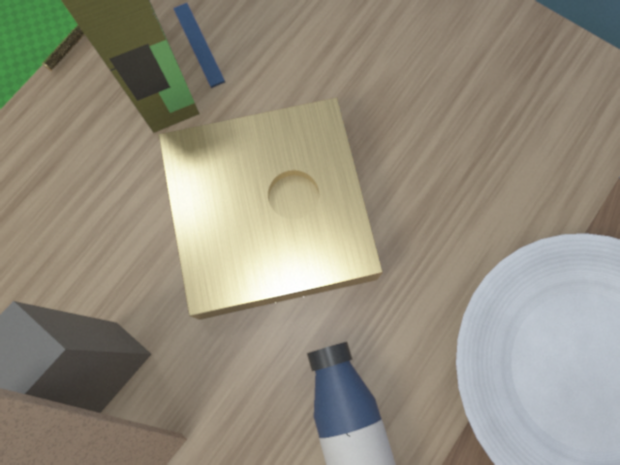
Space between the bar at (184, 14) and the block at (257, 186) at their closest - 49 millimetres
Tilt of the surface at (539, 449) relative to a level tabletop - 19 deg
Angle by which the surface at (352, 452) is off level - 10 deg
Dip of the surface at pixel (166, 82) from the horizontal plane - 90 deg
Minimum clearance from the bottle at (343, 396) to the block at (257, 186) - 40 millimetres
